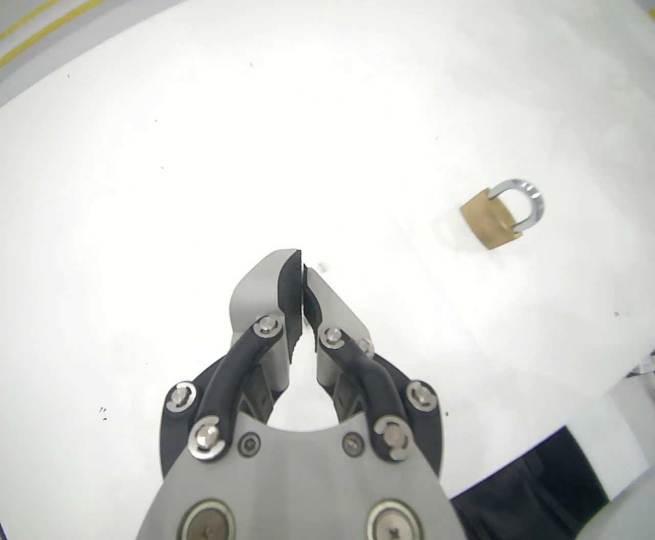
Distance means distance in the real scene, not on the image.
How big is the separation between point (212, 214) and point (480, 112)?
0.927 feet

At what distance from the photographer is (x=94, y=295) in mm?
217

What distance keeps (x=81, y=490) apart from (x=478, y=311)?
376 mm

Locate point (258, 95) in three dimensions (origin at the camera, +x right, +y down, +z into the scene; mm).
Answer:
(-54, -186, 249)

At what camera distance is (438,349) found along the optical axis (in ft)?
0.642

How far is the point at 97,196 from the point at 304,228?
21.4 centimetres

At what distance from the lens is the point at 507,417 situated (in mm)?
184

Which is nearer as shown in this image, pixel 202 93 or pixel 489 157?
pixel 489 157

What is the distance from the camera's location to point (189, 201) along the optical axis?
22.9 cm

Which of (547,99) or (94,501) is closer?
(94,501)

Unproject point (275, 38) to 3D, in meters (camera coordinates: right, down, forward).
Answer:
(-0.039, -0.266, 0.262)

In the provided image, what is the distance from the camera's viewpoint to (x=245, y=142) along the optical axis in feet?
0.783

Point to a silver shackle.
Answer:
(529, 201)

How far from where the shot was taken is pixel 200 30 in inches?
10.65

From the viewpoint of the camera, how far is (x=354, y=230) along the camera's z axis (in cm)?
21.6

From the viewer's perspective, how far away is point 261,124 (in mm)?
242

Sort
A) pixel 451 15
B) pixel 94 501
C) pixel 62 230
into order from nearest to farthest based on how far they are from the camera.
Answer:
pixel 94 501, pixel 62 230, pixel 451 15

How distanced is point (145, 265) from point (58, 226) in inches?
4.50
